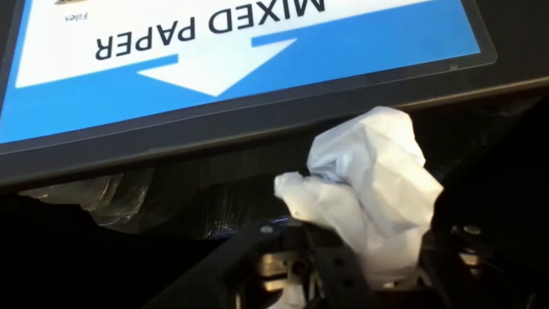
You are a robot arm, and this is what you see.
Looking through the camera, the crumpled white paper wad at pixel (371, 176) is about 5 inches away.
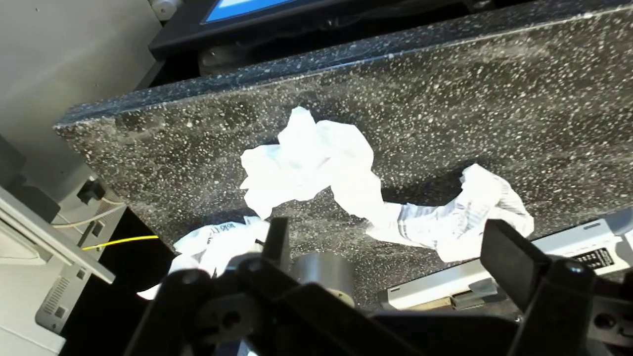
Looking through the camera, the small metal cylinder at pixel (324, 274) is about 17 inches away.
